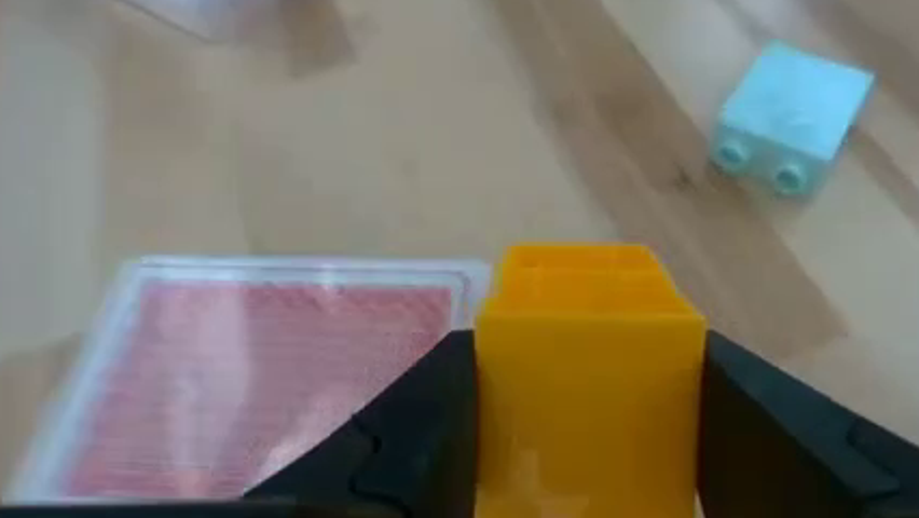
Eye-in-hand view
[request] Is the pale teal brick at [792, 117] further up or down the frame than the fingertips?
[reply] Up.
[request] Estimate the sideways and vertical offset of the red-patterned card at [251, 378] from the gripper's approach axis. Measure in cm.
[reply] 6.9 cm to the left and 2.3 cm down.
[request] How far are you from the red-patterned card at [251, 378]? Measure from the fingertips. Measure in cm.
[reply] 8.0 cm.
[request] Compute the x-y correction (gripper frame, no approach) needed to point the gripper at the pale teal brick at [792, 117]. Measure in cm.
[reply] 6.3 cm to the right and 2.3 cm up.
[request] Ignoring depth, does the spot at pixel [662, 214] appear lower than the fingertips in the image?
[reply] No.
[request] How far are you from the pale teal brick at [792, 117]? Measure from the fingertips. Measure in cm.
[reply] 11.5 cm.
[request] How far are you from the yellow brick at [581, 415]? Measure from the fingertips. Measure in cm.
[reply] 1.8 cm.
